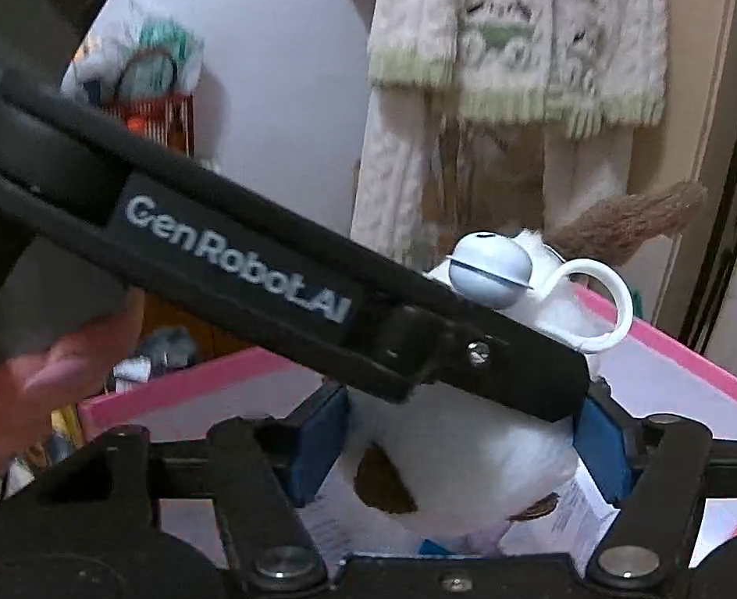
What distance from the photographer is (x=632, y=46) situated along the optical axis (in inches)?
34.14

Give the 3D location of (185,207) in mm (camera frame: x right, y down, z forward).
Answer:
(-28, -13, 84)

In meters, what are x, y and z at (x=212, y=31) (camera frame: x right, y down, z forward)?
(-0.378, -0.606, 1.216)

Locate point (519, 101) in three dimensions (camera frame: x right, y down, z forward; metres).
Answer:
(0.231, -0.309, 0.852)

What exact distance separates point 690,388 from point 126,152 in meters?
0.299

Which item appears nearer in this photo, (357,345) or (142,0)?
(357,345)

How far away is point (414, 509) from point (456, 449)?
0.068 feet

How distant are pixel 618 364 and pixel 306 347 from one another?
277 mm

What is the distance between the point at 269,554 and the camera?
6.3 centimetres

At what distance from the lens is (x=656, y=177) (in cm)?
106.1

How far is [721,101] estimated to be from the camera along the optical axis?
909 millimetres

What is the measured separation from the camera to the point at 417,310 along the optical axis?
98 millimetres

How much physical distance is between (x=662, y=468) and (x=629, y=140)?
113.1 centimetres

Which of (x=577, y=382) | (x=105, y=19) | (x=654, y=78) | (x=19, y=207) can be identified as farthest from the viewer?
(x=105, y=19)

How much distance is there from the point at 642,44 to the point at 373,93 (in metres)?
0.478

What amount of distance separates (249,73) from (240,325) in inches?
53.49

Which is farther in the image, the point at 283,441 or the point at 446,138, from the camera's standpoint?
the point at 446,138

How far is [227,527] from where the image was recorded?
69 mm

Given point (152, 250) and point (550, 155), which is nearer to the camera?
point (152, 250)

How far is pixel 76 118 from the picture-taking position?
0.252ft

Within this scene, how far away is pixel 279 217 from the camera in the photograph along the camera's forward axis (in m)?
0.086

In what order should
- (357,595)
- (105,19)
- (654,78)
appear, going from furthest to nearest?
(105,19) > (654,78) > (357,595)

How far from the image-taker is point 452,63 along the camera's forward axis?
787mm
